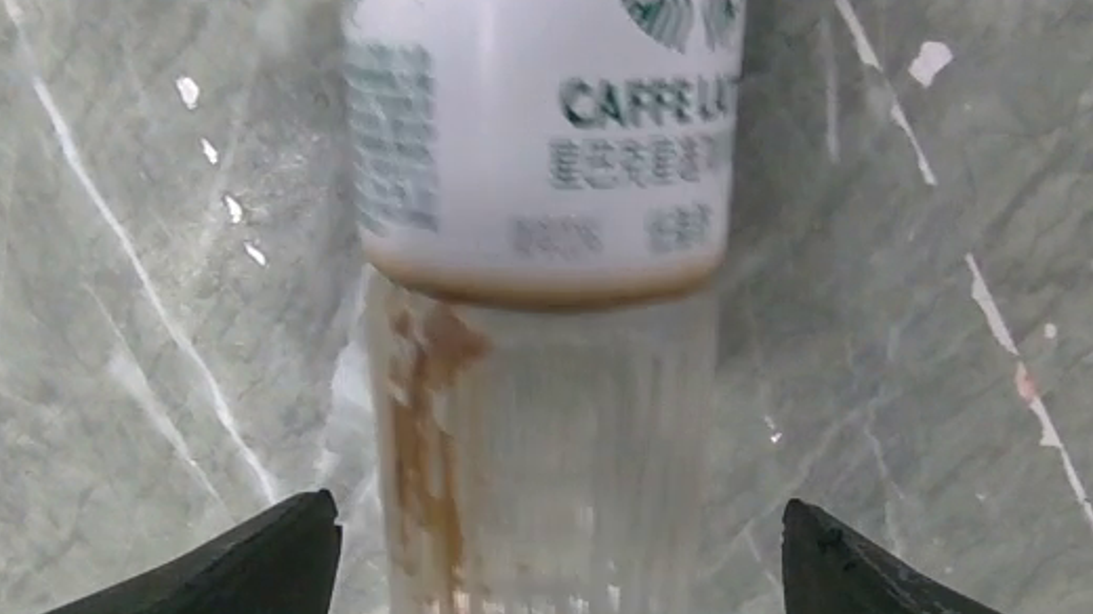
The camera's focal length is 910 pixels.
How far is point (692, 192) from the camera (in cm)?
11.3
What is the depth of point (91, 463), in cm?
18.2
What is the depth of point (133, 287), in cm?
16.7
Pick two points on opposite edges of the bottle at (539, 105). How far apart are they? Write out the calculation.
True size ≈ 4.8 cm
Endpoints: (349, 105), (736, 105)
Size in pixels = 736 − 349 = 387 px
